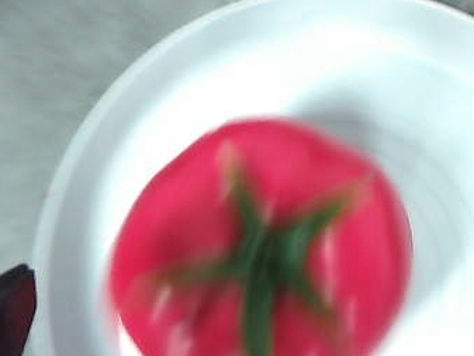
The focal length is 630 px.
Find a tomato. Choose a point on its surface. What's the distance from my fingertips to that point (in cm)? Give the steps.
Where the fingertips would meet: at (273, 284), depth ≈ 12.3 cm
Tomato: at (262, 263), depth ≈ 15.1 cm
Forward = object depth - fingertip depth = 15.1 - 12.3 = 2.8 cm
Right of the fingertips ≈ -0.2 cm
Down from the fingertips ≈ 0.2 cm
Total distance = √(forward² + right² + down²) = √(2.8² + (-0.2)² + 0.2²) = 2.8 cm
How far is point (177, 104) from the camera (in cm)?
21.6
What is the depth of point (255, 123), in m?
0.163
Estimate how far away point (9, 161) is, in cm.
23.3
